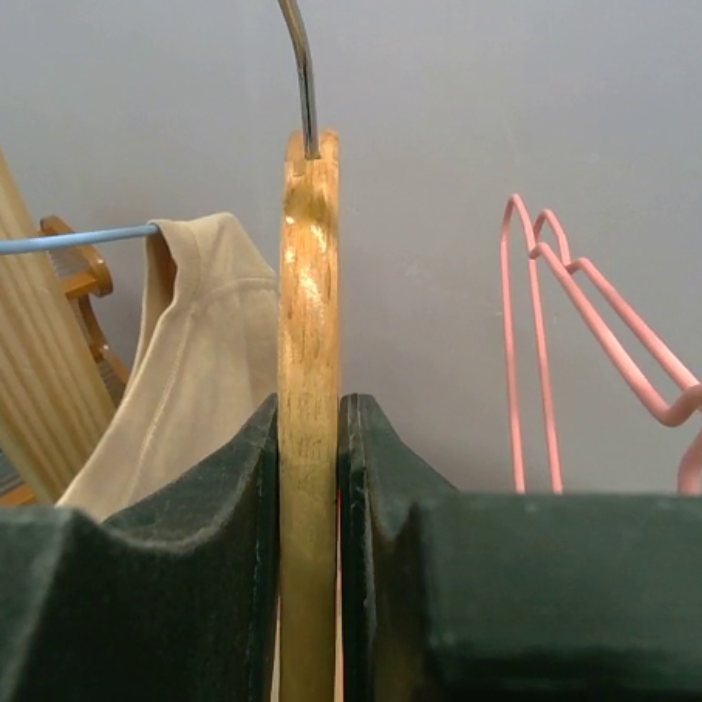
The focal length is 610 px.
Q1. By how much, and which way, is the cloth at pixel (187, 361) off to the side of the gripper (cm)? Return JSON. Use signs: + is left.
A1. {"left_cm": 6.7}

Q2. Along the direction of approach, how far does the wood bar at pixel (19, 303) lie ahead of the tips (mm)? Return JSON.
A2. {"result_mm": 76}

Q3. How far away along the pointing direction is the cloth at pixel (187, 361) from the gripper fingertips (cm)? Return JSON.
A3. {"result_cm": 9.2}

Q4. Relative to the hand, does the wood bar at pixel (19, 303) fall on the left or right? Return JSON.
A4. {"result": "left"}

